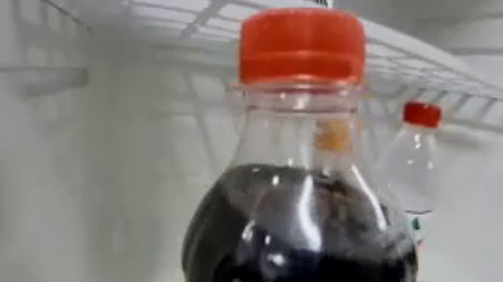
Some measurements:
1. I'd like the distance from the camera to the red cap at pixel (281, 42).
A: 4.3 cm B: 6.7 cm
B
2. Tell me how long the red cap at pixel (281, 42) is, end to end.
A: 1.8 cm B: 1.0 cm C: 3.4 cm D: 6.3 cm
C
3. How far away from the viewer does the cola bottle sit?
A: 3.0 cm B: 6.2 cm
B
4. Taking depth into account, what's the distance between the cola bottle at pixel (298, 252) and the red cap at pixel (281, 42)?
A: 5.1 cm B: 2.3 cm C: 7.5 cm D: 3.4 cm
A
